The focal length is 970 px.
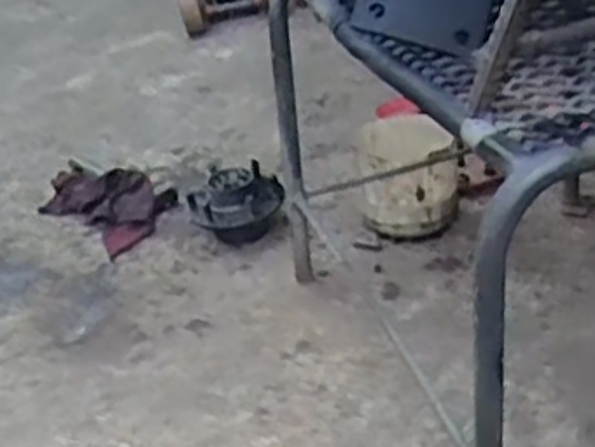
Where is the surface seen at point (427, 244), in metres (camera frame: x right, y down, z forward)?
(0.196, 0.032, 1.445)

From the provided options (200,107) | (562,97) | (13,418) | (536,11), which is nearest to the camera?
(562,97)

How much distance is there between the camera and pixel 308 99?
1.89m

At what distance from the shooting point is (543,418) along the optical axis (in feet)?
3.64

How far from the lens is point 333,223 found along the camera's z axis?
1.55 m

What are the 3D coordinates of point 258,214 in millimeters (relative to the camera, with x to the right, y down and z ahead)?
(-57, -12, 1481)

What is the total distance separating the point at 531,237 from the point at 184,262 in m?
0.53

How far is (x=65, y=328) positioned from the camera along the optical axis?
4.640 ft

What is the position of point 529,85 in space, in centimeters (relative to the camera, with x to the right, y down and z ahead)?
(20.4, -12.1, 85.3)

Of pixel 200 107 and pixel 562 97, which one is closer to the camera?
pixel 562 97

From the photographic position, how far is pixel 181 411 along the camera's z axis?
4.027ft

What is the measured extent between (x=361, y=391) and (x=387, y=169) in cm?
35.9

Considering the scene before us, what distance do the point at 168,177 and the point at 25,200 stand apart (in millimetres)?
262

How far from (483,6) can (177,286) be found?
2.339 feet

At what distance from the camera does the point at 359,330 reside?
1.29m

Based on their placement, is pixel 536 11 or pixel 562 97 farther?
pixel 536 11

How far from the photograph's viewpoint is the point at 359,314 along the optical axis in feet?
4.35

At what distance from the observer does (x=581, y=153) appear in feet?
2.30

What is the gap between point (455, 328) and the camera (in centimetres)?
125.4

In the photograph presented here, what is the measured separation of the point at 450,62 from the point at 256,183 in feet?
2.06

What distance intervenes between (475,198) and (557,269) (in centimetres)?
20.5

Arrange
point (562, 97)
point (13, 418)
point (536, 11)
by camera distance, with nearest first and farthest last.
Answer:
point (562, 97)
point (536, 11)
point (13, 418)

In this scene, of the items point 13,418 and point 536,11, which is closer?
point 536,11
